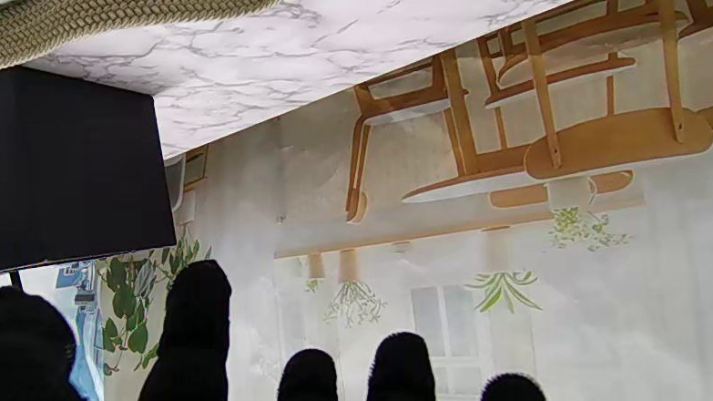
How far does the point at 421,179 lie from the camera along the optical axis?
710mm

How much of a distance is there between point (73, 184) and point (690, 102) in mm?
625

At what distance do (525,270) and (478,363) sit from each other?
0.430 feet

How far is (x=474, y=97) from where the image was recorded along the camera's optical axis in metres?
0.694

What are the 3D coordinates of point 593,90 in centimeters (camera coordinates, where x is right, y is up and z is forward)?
(26.6, 12.1, 64.1)

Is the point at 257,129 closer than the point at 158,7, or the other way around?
the point at 158,7

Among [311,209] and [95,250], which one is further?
[311,209]

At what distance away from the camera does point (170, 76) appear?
434mm

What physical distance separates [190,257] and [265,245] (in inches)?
6.89

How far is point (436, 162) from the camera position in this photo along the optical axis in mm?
704

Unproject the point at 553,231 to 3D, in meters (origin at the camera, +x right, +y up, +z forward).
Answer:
(0.230, -0.041, 0.636)

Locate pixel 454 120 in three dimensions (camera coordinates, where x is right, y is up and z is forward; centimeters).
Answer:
(12.4, 10.0, 70.0)

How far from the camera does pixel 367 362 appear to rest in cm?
70.6

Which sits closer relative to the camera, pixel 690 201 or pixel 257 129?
pixel 690 201

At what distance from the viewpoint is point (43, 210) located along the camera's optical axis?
34.7 centimetres

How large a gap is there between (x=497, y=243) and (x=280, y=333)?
0.357m

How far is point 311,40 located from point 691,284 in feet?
1.551

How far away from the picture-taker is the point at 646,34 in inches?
24.37

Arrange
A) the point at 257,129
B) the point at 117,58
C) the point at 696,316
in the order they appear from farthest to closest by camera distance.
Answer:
the point at 257,129 → the point at 696,316 → the point at 117,58

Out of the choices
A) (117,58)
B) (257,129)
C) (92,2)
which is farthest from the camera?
(257,129)

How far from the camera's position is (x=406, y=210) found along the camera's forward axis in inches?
28.05

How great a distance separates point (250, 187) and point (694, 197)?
1.948ft

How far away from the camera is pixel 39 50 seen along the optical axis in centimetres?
28.0
